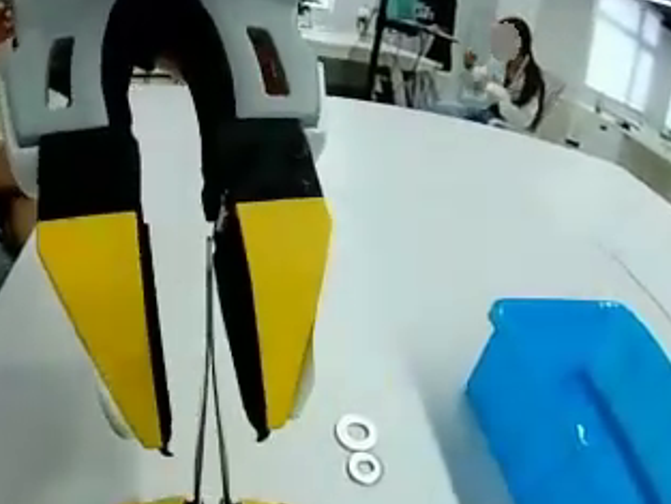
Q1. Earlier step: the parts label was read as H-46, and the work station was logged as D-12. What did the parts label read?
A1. The parts label read H-46.

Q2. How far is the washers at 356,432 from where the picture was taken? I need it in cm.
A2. 18.9 cm

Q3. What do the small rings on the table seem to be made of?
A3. Shiny metal.

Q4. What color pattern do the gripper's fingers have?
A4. The fingers have yellow faces with black inner edges and black sections above them.

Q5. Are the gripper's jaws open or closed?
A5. They are open.

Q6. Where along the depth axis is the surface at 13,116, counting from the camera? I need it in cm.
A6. 7.9 cm

